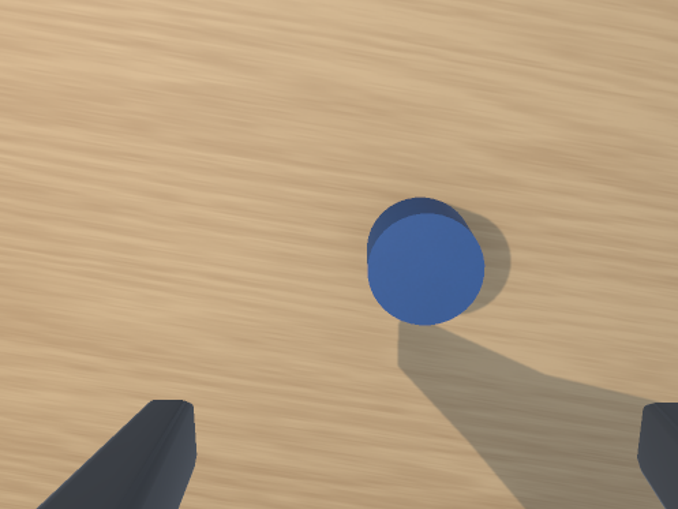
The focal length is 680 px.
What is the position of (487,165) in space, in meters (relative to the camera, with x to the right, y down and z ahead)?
(0.046, -0.027, 0.207)

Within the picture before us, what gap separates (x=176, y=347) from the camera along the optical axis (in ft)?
0.745

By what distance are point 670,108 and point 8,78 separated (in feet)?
0.653

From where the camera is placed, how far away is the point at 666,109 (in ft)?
0.656

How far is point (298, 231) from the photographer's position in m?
0.215

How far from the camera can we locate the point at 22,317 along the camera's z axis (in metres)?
0.226

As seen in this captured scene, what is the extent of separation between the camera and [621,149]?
20.4 cm

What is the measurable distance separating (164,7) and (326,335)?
4.43 inches

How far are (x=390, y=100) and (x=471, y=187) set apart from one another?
0.120 feet

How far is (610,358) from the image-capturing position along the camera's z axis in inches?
8.78

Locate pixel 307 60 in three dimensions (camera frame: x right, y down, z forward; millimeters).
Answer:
(-9, -58, 200)

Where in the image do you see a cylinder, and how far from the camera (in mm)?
(423, 262), 192 mm

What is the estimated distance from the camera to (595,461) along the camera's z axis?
0.234 meters

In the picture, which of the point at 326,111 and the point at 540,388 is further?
the point at 540,388

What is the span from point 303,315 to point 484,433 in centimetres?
7.4

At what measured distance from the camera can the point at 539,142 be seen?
0.670ft
